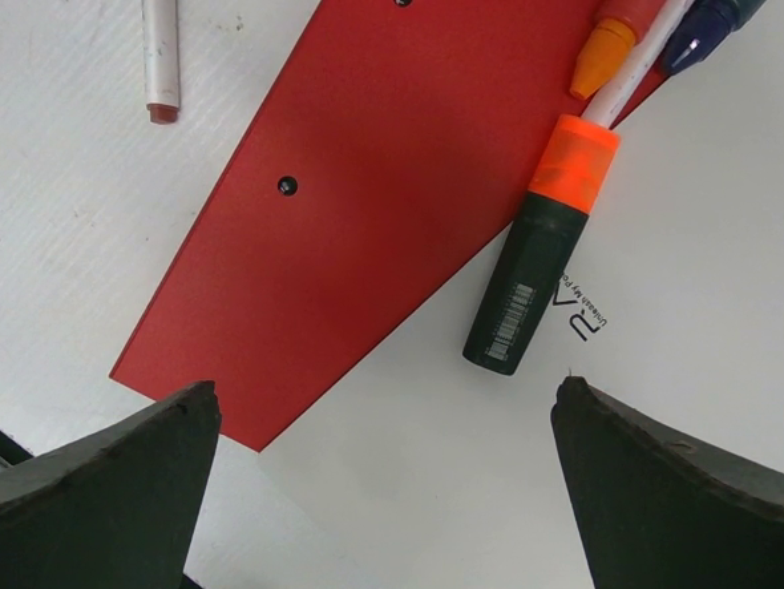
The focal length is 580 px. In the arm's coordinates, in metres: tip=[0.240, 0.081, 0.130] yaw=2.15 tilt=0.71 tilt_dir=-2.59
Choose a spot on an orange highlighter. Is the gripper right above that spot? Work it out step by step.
Orange highlighter: at (574, 162)
Going straight down, the gripper lands at: (384, 324)
Error right in the picture ≈ 0.074 m
Error up in the picture ≈ 0.066 m
Picture right, in the arm's axes = (cos(yaw), sin(yaw)) = (cos(2.15), sin(2.15)) = (-0.547, 0.837)
Picture up, in the arm's axes = (-sin(yaw), cos(yaw)) = (-0.837, -0.547)
Move = error right × picture right + error up × picture up = 0.074 × (-0.547, 0.837) + 0.066 × (-0.837, -0.547) = (-0.096, 0.026) m
New position = tip + move = (0.240, 0.081) + (-0.096, 0.026) = (0.144, 0.107) m
Length of the move = √((-0.096)² + 0.026²) = 0.099 m
Lined up (within 0.02 m)? 0.099 ≥ 0.02, so no
